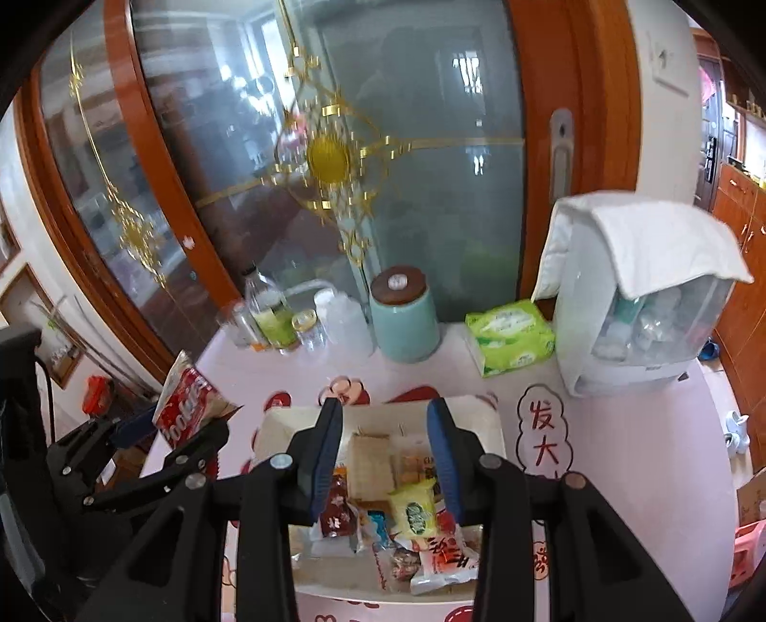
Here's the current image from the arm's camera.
Robot gripper fingers open to 72 mm: is the teal canister too wide to fit between them?
(a) Yes
(b) No
-> (a)
what's the camera-frame offset from the green tissue pack at (512,335) to the teal canister at (405,325) (left/right, up/down, forward/back)?
(a) right by 163 mm; up by 16 mm; forward by 30 mm
(b) left by 163 mm; up by 16 mm; forward by 30 mm
-> (b)
